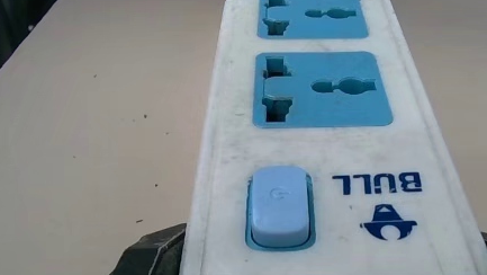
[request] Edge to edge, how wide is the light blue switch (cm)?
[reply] approx. 1.1 cm
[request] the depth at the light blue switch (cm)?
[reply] approx. 7.8 cm
